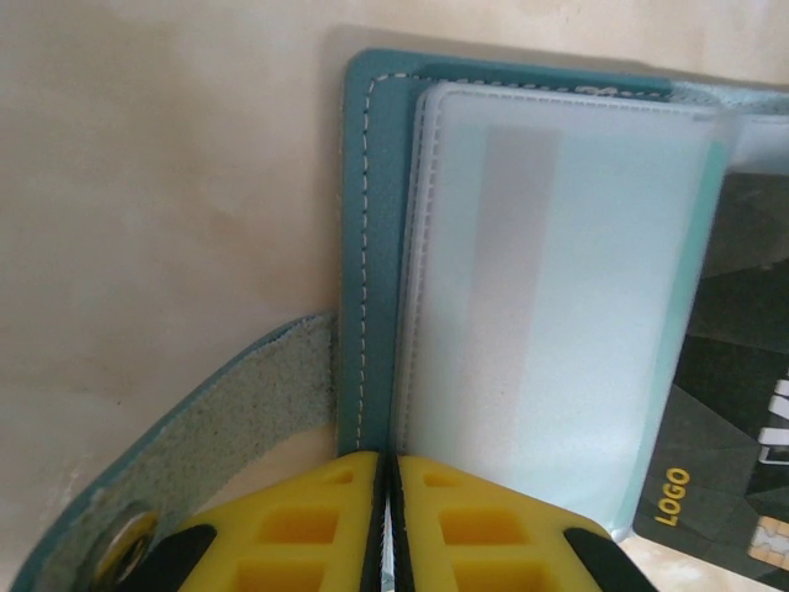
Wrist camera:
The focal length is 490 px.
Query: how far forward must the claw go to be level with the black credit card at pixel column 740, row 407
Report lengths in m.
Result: Around 0.012 m to go.
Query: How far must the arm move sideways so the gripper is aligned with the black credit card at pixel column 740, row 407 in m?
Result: I'd say 0.074 m to the right.
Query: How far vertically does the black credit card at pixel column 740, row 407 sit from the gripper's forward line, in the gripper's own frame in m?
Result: It's 0.007 m up.
